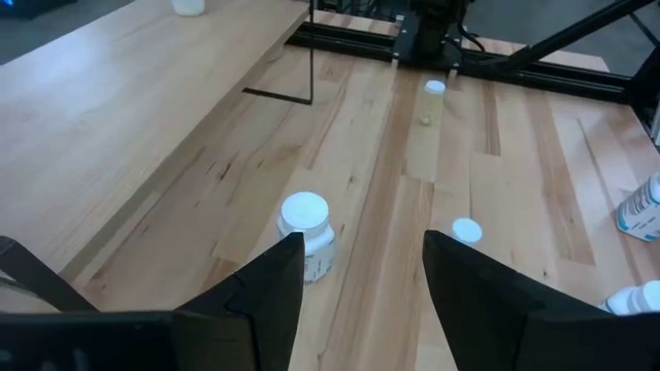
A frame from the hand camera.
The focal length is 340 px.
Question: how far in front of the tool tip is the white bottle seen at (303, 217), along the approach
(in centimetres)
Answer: 15.0 centimetres

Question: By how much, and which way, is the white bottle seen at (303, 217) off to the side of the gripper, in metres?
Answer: Left: 0.035 metres

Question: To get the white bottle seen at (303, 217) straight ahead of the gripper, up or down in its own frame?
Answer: Down

